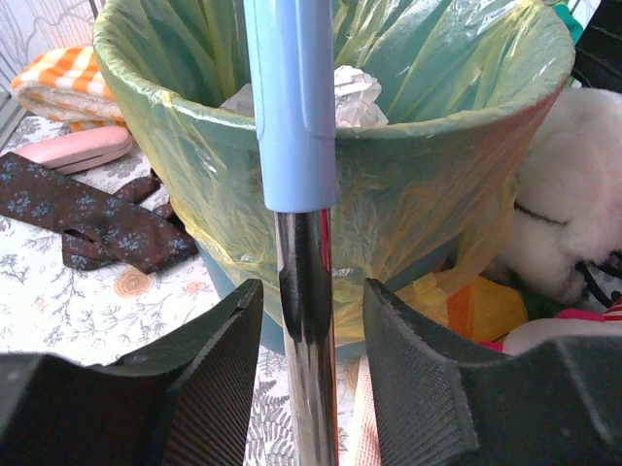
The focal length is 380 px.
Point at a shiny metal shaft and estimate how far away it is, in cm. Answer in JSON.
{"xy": [303, 233], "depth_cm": 11.6}
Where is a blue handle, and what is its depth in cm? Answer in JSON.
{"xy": [288, 31], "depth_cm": 9.5}
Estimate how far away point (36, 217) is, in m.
0.46
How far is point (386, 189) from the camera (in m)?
0.15
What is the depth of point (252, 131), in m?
0.13
